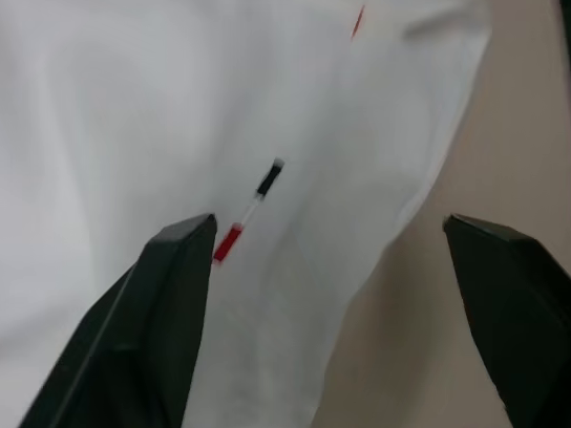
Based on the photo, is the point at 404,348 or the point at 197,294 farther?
the point at 404,348

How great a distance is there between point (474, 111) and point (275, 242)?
0.08 metres

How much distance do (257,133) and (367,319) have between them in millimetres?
67

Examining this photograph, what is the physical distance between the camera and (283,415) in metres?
0.12

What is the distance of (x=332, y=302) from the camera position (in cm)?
12.6

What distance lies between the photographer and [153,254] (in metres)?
0.08

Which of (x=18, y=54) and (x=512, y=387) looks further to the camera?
(x=18, y=54)

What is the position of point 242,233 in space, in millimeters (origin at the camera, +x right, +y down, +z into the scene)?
(-13, 6, 128)

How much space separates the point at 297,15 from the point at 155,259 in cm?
10.4

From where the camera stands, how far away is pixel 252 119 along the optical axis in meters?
0.13

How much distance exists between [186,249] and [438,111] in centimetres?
9.8

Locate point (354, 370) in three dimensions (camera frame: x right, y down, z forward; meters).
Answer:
(0.020, 0.046, 0.120)

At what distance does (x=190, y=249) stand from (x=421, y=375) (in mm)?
79

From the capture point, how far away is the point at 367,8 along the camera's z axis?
5.54 inches

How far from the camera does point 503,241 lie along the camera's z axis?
8.0 cm

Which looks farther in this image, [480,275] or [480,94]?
[480,94]

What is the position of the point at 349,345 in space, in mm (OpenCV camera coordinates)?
(19, 39, 122)

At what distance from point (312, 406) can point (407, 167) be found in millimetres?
78

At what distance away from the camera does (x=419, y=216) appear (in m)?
0.13

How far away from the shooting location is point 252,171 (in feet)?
0.43

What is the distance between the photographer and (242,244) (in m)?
0.13
